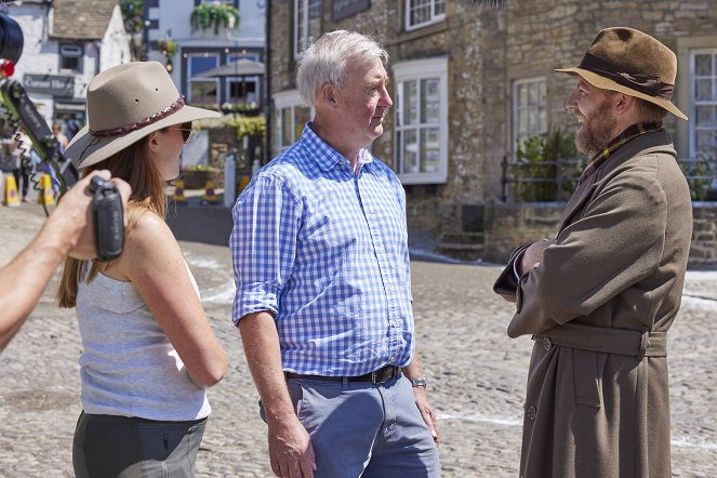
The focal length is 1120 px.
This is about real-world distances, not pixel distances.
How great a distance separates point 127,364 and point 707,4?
15.4m

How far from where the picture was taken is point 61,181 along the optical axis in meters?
1.83

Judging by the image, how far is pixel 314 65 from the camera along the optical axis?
329 centimetres

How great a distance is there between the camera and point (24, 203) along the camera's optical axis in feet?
78.0

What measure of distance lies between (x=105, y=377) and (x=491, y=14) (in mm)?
16377

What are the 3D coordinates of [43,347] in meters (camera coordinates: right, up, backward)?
(-2.51, -0.87, -8.92)

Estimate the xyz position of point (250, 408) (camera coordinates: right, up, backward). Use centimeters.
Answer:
(-68, -106, -704)

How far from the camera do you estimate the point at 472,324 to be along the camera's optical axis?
411 inches

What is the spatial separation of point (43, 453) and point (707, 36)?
13.3 metres

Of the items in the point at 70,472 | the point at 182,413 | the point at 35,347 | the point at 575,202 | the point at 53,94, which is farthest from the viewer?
the point at 53,94

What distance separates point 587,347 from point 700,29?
47.5 feet

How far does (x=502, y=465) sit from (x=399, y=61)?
16.0 meters

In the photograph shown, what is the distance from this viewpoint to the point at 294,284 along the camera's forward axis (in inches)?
123

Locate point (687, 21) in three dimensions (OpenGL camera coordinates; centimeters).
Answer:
(485, 321, -1652)

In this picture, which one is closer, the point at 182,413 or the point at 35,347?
the point at 182,413

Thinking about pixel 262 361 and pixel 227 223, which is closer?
pixel 262 361

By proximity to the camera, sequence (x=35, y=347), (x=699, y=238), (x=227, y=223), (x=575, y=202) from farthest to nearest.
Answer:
(x=227, y=223)
(x=699, y=238)
(x=35, y=347)
(x=575, y=202)

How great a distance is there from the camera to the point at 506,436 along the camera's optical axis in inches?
250

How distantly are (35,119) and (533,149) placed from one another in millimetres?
15312

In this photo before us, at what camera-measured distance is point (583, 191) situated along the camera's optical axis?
3.29 m

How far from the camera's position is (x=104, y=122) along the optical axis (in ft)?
9.29

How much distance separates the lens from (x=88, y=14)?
4234 centimetres

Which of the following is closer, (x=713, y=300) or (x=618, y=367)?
(x=618, y=367)
